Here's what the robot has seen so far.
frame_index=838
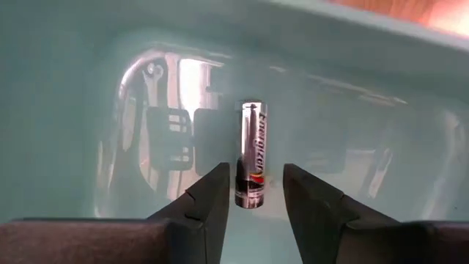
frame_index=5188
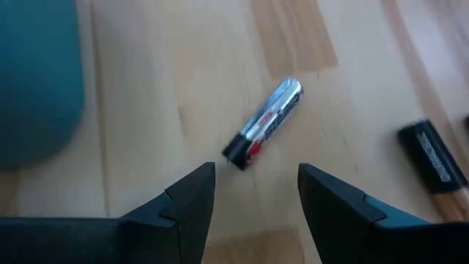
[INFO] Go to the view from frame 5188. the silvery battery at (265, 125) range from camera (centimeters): 11
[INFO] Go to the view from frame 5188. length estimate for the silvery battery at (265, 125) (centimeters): 5
